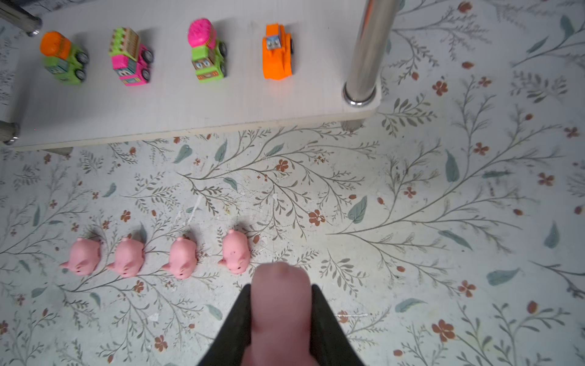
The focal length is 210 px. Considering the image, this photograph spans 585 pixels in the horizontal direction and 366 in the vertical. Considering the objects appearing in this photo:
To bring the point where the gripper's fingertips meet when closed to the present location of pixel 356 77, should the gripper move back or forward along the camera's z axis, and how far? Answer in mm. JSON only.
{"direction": "forward", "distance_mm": 70}

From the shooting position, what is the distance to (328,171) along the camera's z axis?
0.255 meters

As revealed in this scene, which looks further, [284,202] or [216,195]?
[216,195]

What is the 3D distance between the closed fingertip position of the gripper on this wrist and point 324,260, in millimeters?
159

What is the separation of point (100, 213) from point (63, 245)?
0.254ft

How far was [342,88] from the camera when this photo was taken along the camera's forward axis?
0.200 metres

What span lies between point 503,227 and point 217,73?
1.091ft

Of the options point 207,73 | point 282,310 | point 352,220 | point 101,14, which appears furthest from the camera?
point 101,14

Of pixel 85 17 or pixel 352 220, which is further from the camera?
pixel 85 17

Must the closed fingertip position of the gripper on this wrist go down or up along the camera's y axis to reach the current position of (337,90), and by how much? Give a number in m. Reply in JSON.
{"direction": "up", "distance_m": 0.131}

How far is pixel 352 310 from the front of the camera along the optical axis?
0.742 feet

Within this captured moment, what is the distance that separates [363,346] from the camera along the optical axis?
0.718 ft

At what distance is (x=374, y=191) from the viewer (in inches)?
9.49

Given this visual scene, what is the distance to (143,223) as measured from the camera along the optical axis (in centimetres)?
29.6

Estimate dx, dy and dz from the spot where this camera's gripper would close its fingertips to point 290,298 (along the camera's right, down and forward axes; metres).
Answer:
(0.004, -0.008, -0.017)

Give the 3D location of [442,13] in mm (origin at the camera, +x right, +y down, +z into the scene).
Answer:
(203, -194, 258)

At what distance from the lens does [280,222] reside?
0.257 metres

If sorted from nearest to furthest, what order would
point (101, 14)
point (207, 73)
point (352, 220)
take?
point (207, 73) < point (352, 220) < point (101, 14)

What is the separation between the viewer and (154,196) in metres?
0.299

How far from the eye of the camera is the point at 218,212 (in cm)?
27.6

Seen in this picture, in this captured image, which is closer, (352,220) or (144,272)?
(352,220)

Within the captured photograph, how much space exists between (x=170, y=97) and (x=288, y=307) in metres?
0.250

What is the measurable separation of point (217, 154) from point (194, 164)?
3.6 cm

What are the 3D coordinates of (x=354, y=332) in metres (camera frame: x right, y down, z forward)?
(0.079, 0.157, 0.222)

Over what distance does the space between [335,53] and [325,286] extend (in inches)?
9.33

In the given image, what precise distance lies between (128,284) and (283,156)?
27.2cm

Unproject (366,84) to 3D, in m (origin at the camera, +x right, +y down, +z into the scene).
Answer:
(0.070, -0.072, 0.168)
